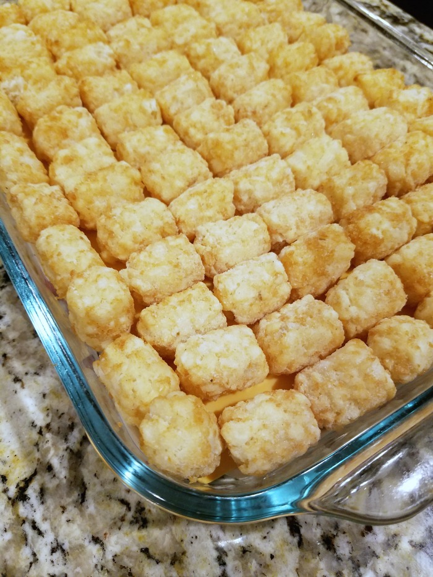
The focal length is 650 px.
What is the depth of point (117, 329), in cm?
23.0
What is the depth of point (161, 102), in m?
0.29
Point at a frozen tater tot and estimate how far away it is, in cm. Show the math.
Pixel: (345, 384)
Edge pixels: (309, 399), (385, 370)
Span in pixels = √((385 − 309)² + (399 − 370)²) = 81 px
Real span ≈ 2.7 cm
Depth = focal length × real span / span in pixels = 650 × 2.7 / 81 = 21.7 cm
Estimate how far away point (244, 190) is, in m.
0.26
